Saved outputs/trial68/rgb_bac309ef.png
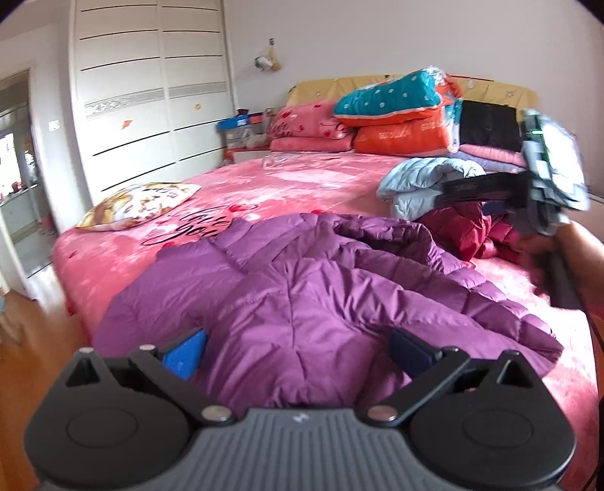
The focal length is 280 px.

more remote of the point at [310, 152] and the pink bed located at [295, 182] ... The point at [310, 152].
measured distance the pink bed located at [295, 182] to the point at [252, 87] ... 1.8 m.
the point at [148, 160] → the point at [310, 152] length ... 1.4 m.
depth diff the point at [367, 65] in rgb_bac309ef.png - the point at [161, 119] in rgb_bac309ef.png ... -0.3 m.
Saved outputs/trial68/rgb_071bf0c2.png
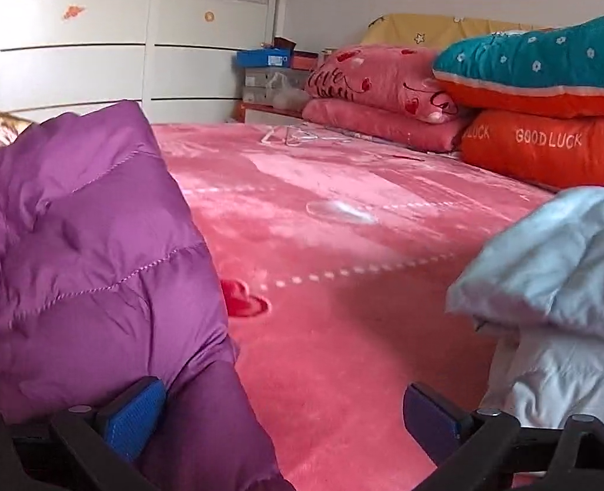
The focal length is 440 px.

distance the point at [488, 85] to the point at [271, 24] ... 1.6 m.
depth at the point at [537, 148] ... 0.9 m.
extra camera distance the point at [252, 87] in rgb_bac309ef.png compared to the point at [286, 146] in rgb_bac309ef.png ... 0.5 m.
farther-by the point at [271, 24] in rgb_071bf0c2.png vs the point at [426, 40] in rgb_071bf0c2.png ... 0.6 m.
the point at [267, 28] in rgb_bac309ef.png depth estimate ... 1.8 m.
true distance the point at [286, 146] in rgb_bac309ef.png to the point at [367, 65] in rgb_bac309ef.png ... 0.9 m.
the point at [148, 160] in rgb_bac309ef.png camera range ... 2.0 m.
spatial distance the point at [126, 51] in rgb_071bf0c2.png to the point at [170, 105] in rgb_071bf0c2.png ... 0.4 m.
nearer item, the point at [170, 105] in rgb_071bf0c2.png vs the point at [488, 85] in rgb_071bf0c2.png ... The point at [488, 85] in rgb_071bf0c2.png.
